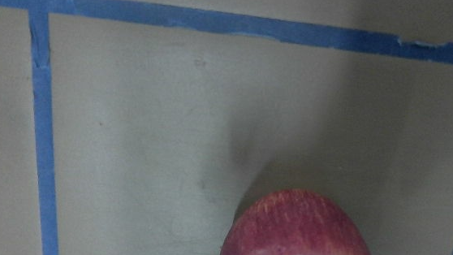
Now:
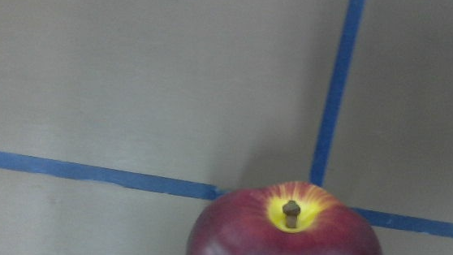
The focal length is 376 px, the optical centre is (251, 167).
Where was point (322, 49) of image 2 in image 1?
out of view
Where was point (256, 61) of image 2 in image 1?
out of view
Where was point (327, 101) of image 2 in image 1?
out of view
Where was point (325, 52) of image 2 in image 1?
out of view
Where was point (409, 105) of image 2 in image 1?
out of view
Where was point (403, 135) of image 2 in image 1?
out of view
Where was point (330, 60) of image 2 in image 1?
out of view
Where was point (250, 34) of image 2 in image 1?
out of view
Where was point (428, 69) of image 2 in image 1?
out of view
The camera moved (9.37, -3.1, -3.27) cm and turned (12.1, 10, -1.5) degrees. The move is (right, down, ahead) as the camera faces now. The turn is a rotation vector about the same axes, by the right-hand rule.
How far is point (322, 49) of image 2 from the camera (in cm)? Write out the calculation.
Match in image 1: out of view, so can't triangulate
Depth ≈ 23.1 cm
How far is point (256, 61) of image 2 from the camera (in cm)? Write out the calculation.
Match in image 1: out of view, so can't triangulate
Depth ≈ 22.7 cm
